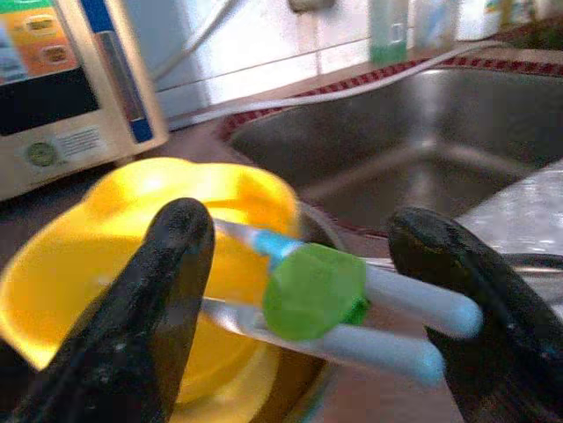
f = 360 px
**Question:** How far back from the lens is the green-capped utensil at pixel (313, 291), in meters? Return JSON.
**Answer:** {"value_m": 0.080}

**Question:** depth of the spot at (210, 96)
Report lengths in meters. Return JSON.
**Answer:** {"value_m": 0.473}

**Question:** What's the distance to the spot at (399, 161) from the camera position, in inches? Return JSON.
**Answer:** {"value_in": 21.9}

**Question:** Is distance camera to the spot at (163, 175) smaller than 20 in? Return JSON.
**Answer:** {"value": true}

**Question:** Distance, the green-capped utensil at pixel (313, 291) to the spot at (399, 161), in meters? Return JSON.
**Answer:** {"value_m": 0.517}

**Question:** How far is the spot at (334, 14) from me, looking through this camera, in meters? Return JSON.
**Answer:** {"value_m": 0.525}

